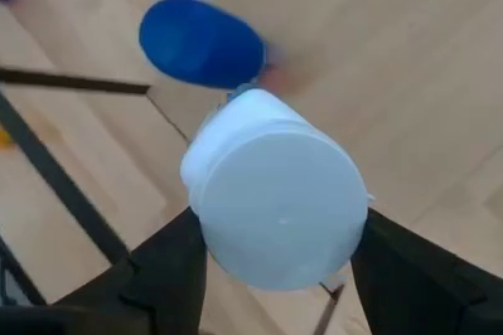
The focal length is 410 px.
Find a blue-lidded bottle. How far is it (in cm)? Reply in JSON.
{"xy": [203, 47], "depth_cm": 19.2}
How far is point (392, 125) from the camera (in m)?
0.249
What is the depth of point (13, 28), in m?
0.426
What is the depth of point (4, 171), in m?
0.445
